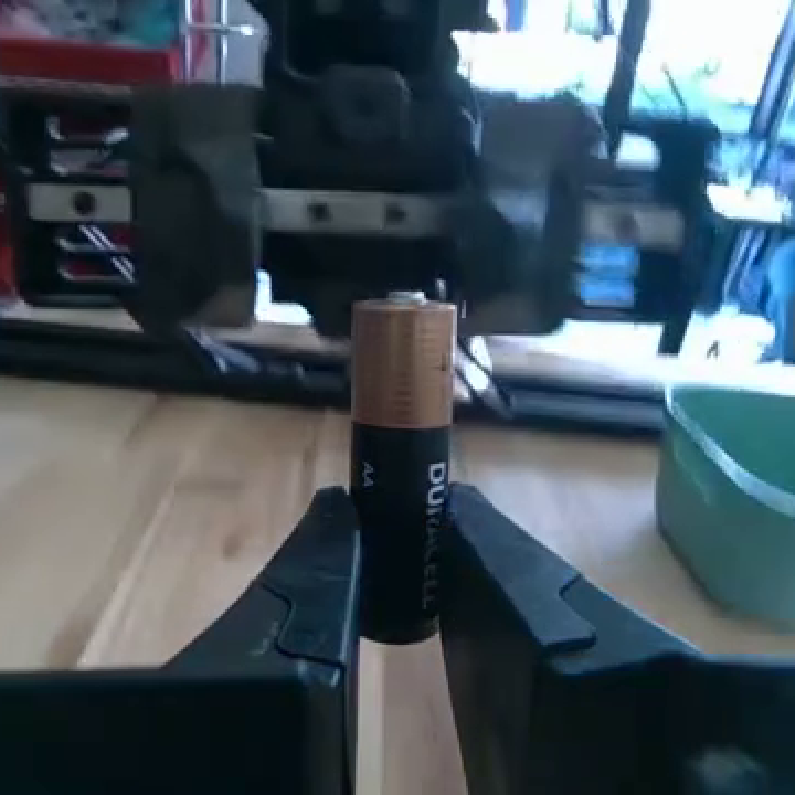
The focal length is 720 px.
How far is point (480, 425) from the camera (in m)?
0.541
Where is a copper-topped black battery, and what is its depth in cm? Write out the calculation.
Location: (403, 497)
Edges: (392, 644), (406, 295)
Apparent size = sqrt((406 - 392)**2 + (644 - 295)**2) = 349 px
True size ~ 4.9 cm
Depth = focal length * true size / apparent size = 720 * 4.9 / 349 = 10.1 cm
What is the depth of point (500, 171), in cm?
17.5
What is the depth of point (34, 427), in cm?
48.5
